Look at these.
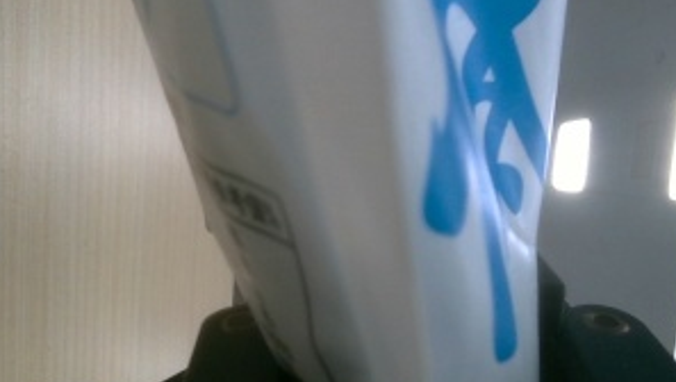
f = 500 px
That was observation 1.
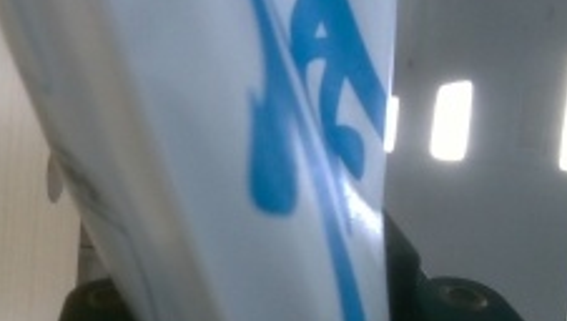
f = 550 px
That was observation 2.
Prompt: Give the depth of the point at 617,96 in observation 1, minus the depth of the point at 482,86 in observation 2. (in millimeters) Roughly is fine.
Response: -384 mm

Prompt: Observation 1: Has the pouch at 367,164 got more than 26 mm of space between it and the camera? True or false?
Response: true

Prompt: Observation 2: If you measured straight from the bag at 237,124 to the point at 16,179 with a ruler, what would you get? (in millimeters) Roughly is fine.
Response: 318 mm

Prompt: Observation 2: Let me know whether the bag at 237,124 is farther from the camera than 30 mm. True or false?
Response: true

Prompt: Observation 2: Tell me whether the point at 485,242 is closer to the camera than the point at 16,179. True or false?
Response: false

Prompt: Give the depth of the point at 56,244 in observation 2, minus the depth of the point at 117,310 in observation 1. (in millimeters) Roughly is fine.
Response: 159 mm

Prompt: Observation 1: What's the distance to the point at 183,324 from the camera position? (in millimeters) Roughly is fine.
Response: 384 mm

